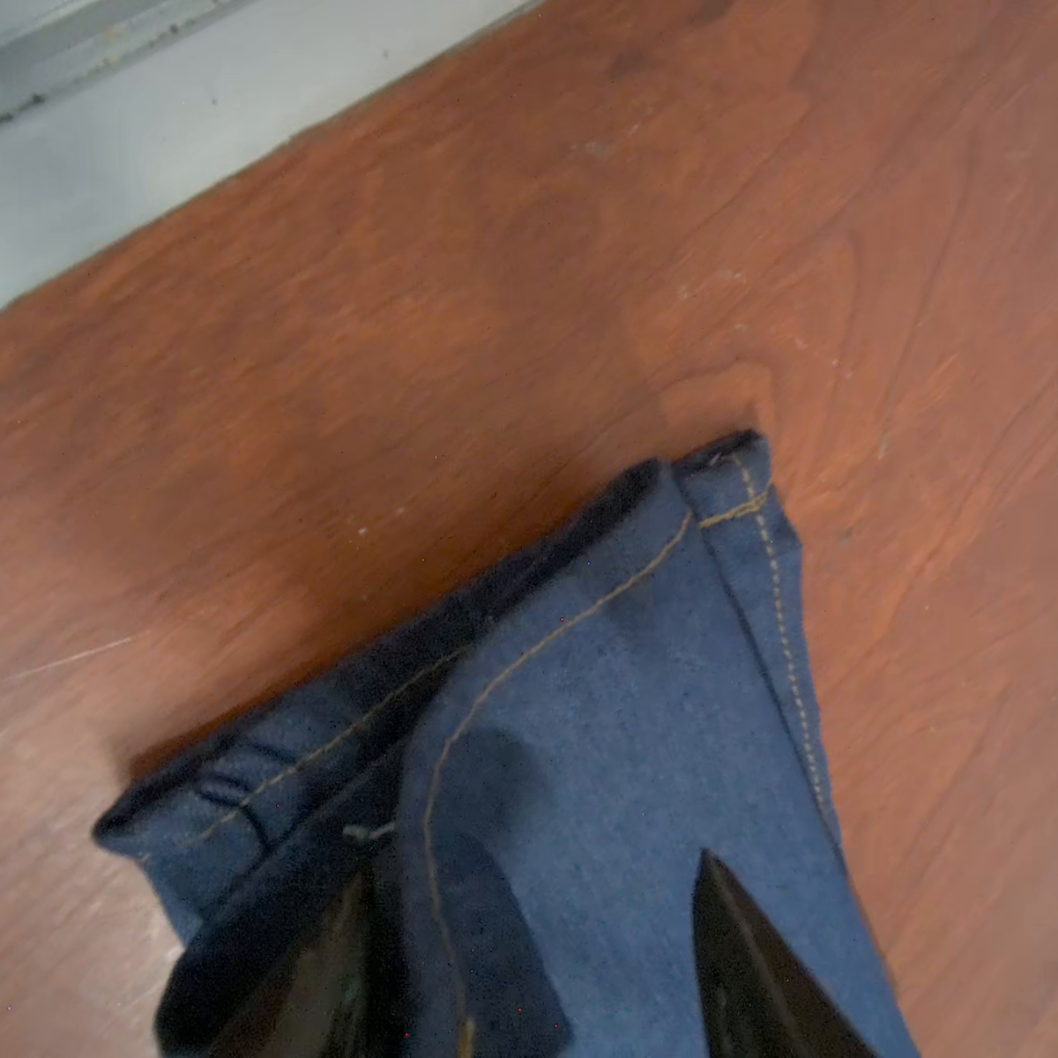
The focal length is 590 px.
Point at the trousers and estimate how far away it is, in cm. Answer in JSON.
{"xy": [574, 729], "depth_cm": 12.5}
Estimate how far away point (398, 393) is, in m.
0.12
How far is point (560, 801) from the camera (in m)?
0.12
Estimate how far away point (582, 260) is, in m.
0.13
